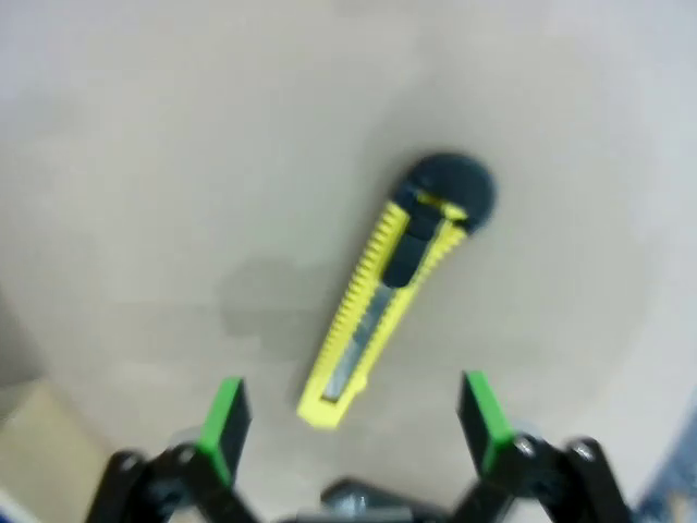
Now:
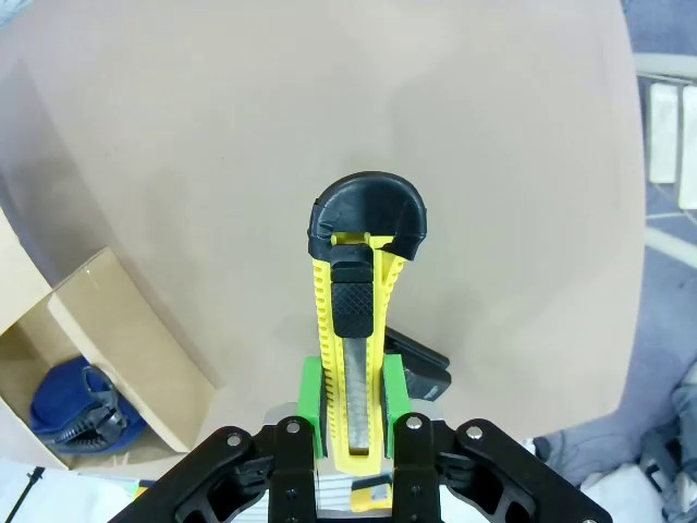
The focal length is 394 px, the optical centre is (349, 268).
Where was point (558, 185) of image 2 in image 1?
[643, 359]
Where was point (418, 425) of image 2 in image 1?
on the gripper
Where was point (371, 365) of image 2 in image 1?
moved
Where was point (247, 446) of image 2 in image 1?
on the gripper
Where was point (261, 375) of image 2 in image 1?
out of view
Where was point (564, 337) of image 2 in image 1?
hidden
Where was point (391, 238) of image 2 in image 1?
moved
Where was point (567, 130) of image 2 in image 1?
[675, 298]
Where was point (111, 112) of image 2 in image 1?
[25, 200]
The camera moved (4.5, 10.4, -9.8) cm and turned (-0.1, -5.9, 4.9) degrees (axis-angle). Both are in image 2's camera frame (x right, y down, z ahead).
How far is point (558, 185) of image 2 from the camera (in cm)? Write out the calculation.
Match in image 1: (643, 359)
Lens distortion: too large to triangulate
Estimated depth: about 27.1 cm
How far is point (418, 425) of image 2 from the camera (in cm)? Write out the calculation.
Match in image 1: it moves with the camera, so can't triangulate
Estimated depth: about 10.3 cm
